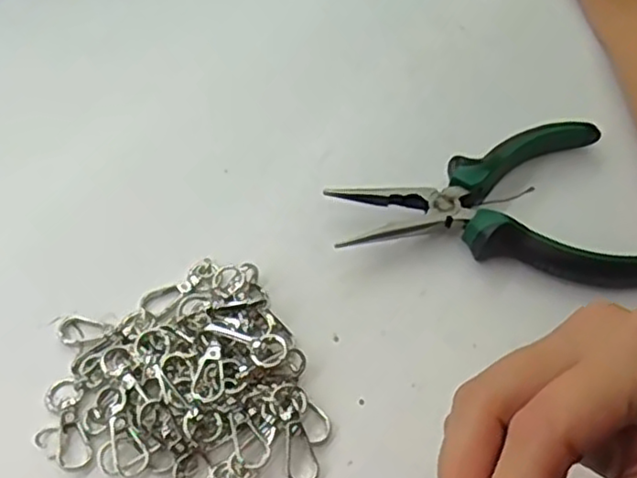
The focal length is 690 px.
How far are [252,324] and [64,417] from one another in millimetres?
85

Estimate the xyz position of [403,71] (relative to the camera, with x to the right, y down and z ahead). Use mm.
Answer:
(50, -100, 410)

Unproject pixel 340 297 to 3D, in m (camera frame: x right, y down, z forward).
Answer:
(0.010, 0.027, 0.323)

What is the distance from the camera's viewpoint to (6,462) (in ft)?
0.890

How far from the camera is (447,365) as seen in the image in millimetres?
304

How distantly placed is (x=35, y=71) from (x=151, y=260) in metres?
0.147

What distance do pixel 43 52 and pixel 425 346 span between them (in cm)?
27.3

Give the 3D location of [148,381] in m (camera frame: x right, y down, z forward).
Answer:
(-0.070, 0.059, 0.283)

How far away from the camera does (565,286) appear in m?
0.328

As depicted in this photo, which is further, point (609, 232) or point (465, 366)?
point (609, 232)

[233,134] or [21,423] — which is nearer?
[21,423]

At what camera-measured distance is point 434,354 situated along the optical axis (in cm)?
30.6

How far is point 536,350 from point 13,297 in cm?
23.0

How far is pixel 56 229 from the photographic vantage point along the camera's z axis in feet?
1.082

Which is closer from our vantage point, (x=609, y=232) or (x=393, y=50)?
(x=609, y=232)

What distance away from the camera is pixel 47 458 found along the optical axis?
0.893 ft

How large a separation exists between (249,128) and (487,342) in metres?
0.170

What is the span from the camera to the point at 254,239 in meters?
0.337

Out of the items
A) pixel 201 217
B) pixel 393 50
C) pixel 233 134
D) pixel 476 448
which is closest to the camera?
pixel 476 448

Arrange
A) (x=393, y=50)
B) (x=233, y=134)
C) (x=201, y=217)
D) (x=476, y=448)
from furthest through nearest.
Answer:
(x=393, y=50)
(x=233, y=134)
(x=201, y=217)
(x=476, y=448)

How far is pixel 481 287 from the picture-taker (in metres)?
0.329

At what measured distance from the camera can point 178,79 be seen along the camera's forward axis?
1.267 feet

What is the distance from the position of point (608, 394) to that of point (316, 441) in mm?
137
